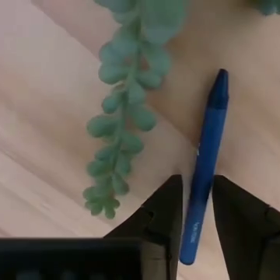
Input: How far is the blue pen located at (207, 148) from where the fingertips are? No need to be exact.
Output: The fingertips are 0.02 meters from the blue pen located at (207, 148).
